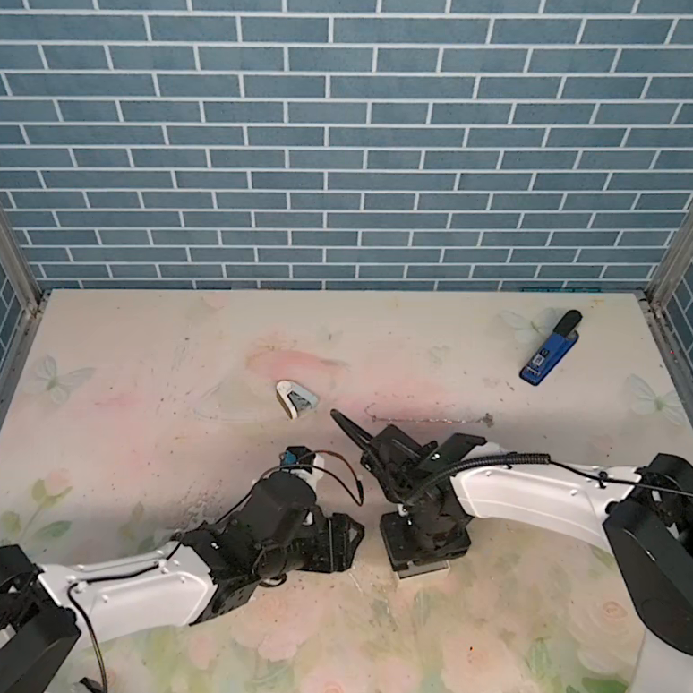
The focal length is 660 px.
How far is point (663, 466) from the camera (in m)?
0.531
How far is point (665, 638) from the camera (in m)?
0.517
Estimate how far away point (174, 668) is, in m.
0.824
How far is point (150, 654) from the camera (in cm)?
83.5
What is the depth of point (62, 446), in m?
1.028
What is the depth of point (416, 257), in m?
1.217
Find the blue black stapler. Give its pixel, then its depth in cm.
(543, 363), 110.3 cm
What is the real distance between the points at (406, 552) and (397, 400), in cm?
33.0
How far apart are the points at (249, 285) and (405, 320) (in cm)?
30.4
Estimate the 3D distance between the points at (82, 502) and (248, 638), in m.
0.320
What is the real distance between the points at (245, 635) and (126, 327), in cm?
59.3
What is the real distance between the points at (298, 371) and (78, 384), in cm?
37.0
